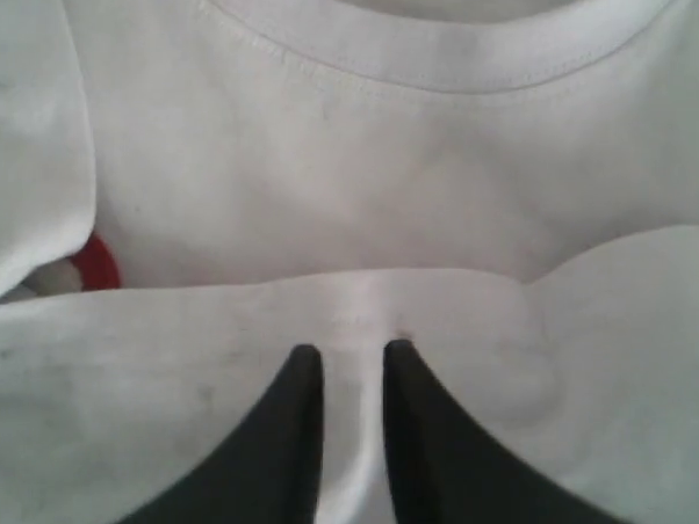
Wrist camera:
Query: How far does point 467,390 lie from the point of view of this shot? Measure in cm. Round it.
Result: 15 centimeters
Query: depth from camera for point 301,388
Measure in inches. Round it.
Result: 4 inches
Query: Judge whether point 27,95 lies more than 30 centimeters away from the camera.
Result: No
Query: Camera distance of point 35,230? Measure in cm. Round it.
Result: 16 centimeters
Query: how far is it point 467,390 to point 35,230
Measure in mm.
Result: 125 millimeters
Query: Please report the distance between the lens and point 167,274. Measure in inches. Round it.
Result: 7 inches
